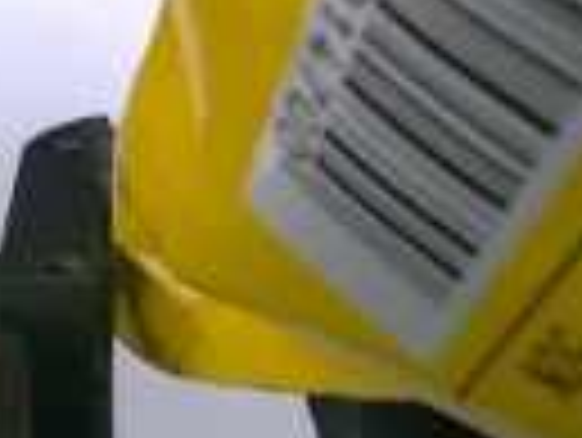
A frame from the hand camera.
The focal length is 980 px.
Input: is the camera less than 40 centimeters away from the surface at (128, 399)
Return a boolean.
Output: true
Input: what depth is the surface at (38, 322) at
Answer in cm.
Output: About 8.3 centimeters.
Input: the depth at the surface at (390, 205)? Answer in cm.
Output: Close to 7.3 centimeters.
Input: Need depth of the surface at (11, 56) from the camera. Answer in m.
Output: 0.291 meters from the camera.
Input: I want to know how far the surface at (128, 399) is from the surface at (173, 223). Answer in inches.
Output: Roughly 5.7 inches in a straight line.
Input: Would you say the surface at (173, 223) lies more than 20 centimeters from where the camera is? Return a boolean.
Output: false
